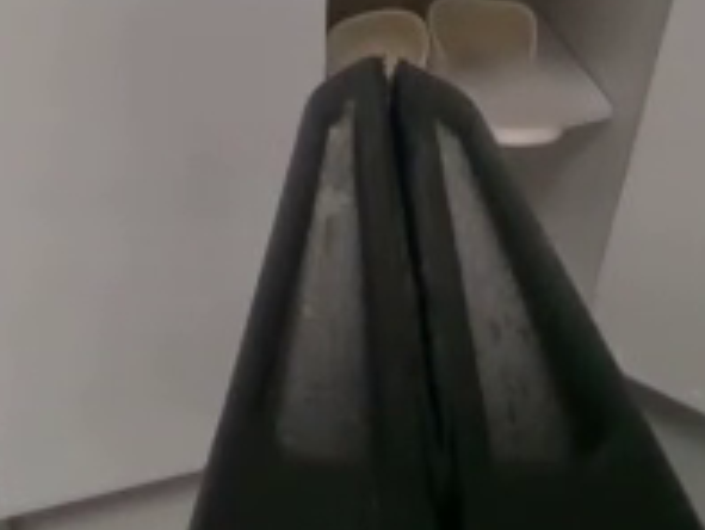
The point at (x=613, y=209) is at a depth of 840 mm.
Between the point at (x=570, y=76) and the point at (x=252, y=55), the one more in the foreground is the point at (x=252, y=55).
Measured from the camera, the point at (x=33, y=127) is 565 mm away.
The point at (x=123, y=213) appears at a camera distance of 630 mm.
Straight-line distance, the point at (x=8, y=316) to the point at (x=570, y=76): 423 mm.
Seen from the camera, the point at (x=44, y=234) lies at a depth of 622 mm.
